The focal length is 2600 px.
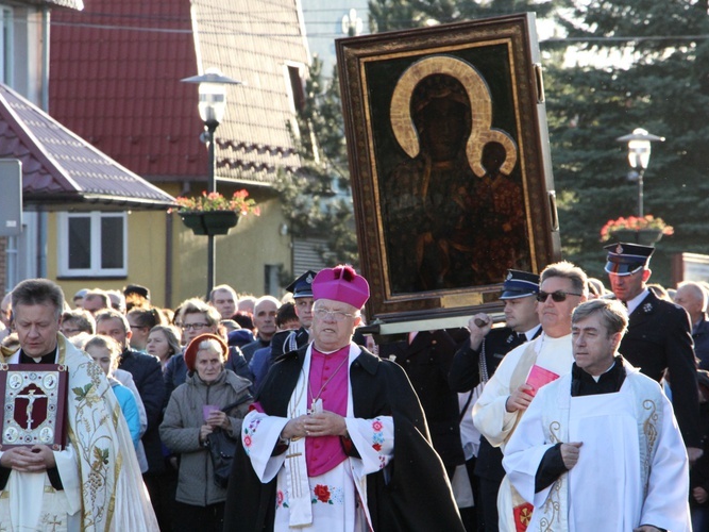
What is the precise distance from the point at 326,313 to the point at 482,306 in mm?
3811

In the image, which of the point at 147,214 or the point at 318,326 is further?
the point at 147,214

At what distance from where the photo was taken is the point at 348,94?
16.6 meters

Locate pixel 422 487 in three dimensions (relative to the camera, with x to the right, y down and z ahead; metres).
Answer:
(0.33, 1.07, 12.56)

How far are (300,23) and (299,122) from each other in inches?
298

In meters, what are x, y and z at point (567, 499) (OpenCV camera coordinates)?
(0.95, 1.05, 11.68)

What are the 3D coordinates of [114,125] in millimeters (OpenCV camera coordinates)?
(-5064, -2969, 54889)

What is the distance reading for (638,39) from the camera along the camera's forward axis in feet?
201

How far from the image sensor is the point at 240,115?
2236 inches

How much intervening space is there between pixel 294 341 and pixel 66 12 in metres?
37.7

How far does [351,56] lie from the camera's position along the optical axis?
54.0 ft

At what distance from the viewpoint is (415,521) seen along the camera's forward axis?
12.5 metres

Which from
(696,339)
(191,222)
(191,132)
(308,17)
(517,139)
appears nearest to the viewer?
(517,139)

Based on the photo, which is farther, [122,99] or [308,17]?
[308,17]

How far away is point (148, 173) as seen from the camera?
5396 cm

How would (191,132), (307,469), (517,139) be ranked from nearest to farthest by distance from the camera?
(307,469), (517,139), (191,132)

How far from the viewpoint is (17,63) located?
143ft

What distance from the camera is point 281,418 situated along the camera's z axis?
1261cm

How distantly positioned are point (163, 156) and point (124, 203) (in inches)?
801

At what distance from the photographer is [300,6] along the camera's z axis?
212 feet

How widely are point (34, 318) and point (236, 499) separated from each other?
1350 mm

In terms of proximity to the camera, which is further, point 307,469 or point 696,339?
point 696,339

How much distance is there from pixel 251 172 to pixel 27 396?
44.1 metres
